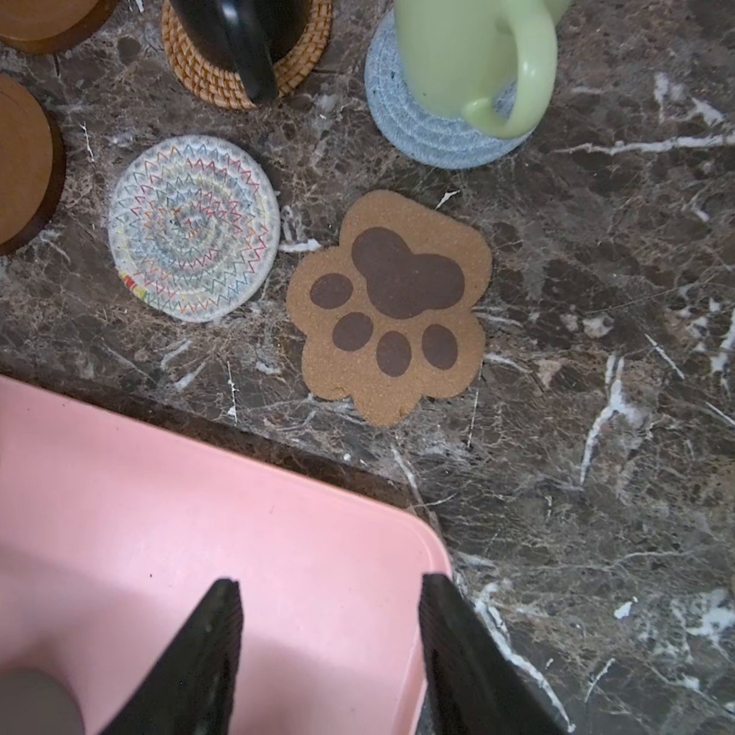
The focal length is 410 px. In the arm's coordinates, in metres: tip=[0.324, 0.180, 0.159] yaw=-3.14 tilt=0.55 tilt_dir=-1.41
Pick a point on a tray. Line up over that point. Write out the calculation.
Tray: pixel (64, 583)
Where the gripper would land: (352, 476)
Offset right in the image ≈ -0.175 m
Offset up in the image ≈ -0.062 m
Image right, in the arm's axes = (cos(yaw), sin(yaw)) = (cos(-3.14), sin(-3.14)) = (-1.000, -0.002)
Image up, in the arm's axes = (-sin(yaw), cos(yaw)) = (0.002, -1.000)
Move = offset right × image right + offset up × image up = -0.175 × (-1.000, -0.002) + (-0.062) × (0.002, -1.000) = (0.175, 0.062) m
Target = tip + move = (0.324, 0.180) + (0.175, 0.062) = (0.499, 0.242) m
Length of the move = √(0.175² + 0.062²) = 0.186 m
Lined up before the move (within 0.02 m)? 0.186 ≥ 0.02, so no
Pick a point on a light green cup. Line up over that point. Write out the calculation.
Light green cup: pixel (473, 47)
Where the gripper would land: (352, 476)
Offset right in the image ≈ 0.055 m
Offset up in the image ≈ 0.182 m
Image right, in the arm's axes = (cos(yaw), sin(yaw)) = (cos(-3.14), sin(-3.14)) = (-1.000, -0.002)
Image up, in the arm's axes = (-sin(yaw), cos(yaw)) = (0.002, -1.000)
Move = offset right × image right + offset up × image up = 0.055 × (-1.000, -0.002) + 0.182 × (0.002, -1.000) = (-0.055, -0.182) m
Target = tip + move = (0.324, 0.180) + (-0.055, -0.182) = (0.269, -0.002) m
Length of the move = √((-0.055)² + (-0.182)²) = 0.190 m
Lined up before the move (within 0.02 m)? 0.190 ≥ 0.02, so no
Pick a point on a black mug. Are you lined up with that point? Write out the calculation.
Black mug: pixel (244, 34)
Where the gripper would land: (352, 476)
Offset right in the image ≈ -0.043 m
Offset up in the image ≈ 0.191 m
Image right, in the arm's axes = (cos(yaw), sin(yaw)) = (cos(-3.14), sin(-3.14)) = (-1.000, -0.002)
Image up, in the arm's axes = (-sin(yaw), cos(yaw)) = (0.002, -1.000)
Move = offset right × image right + offset up × image up = -0.043 × (-1.000, -0.002) + 0.191 × (0.002, -1.000) = (0.043, -0.191) m
Target = tip + move = (0.324, 0.180) + (0.043, -0.191) = (0.367, -0.011) m
Length of the move = √(0.043² + (-0.191)²) = 0.196 m
Lined up (within 0.02 m)? 0.196 ≥ 0.02, so no
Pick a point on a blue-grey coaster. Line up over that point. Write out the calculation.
Blue-grey coaster: pixel (440, 141)
Where the gripper would land: (352, 476)
Offset right in the image ≈ 0.052 m
Offset up in the image ≈ 0.182 m
Image right, in the arm's axes = (cos(yaw), sin(yaw)) = (cos(-3.14), sin(-3.14)) = (-1.000, -0.002)
Image up, in the arm's axes = (-sin(yaw), cos(yaw)) = (0.002, -1.000)
Move = offset right × image right + offset up × image up = 0.052 × (-1.000, -0.002) + 0.182 × (0.002, -1.000) = (-0.052, -0.182) m
Target = tip + move = (0.324, 0.180) + (-0.052, -0.182) = (0.272, -0.002) m
Length of the move = √((-0.052)² + (-0.182)²) = 0.189 m
Lined up before the move (within 0.02 m)? 0.189 ≥ 0.02, so no
